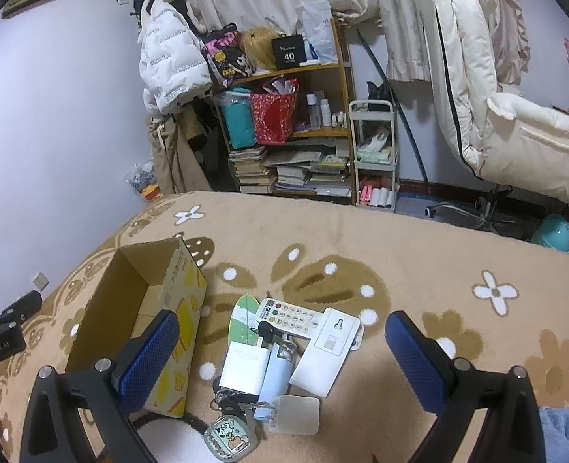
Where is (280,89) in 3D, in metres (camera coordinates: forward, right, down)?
(0.927, -0.017, -0.615)

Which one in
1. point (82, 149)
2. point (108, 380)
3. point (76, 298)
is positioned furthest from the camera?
point (82, 149)

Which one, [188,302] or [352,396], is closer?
[352,396]

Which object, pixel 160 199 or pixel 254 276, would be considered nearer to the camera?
pixel 254 276

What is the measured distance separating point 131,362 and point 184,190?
4.802ft

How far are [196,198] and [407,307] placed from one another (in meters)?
0.634

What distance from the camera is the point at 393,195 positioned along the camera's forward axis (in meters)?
1.067

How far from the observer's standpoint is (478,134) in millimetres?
467

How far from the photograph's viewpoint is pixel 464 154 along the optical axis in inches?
20.74

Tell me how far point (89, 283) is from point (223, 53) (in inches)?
43.92

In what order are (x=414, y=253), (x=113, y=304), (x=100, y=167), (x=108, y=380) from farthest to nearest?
(x=100, y=167) → (x=414, y=253) → (x=113, y=304) → (x=108, y=380)

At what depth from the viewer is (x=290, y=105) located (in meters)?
0.980

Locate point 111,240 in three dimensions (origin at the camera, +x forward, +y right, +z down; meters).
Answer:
(0.637, -0.550, 0.023)

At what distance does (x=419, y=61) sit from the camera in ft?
2.334

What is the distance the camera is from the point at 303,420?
0.652 ft

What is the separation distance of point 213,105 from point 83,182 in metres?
0.893

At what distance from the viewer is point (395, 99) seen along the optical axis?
1.015m

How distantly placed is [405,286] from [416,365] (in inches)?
11.73

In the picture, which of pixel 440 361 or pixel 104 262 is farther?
pixel 104 262

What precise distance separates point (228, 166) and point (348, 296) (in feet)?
4.090

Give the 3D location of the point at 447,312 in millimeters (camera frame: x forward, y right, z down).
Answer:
(278, 234, 112)

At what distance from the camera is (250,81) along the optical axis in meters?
1.023

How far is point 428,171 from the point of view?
1.168 meters
